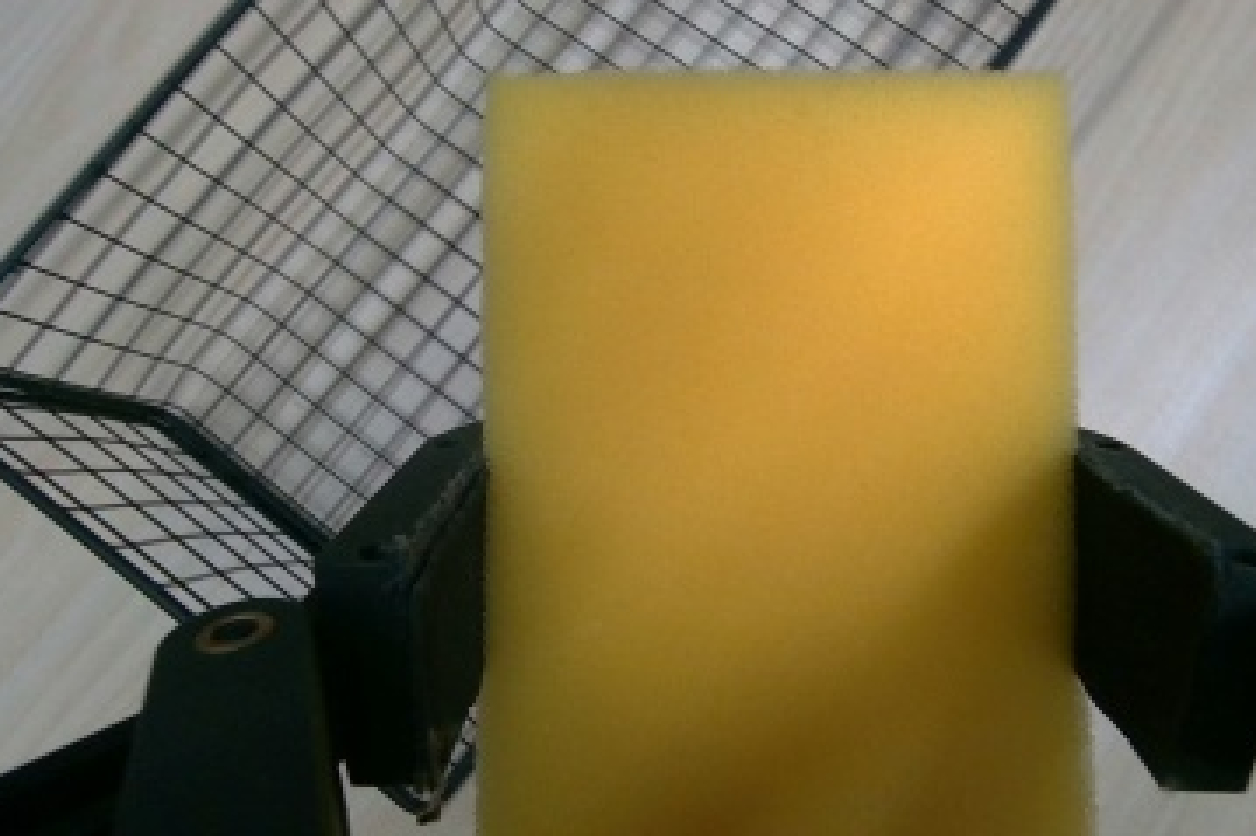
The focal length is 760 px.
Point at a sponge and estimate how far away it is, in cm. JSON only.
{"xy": [774, 452], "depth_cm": 8.2}
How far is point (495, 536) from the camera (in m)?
0.084
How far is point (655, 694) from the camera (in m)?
0.082
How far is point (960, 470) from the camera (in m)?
0.082
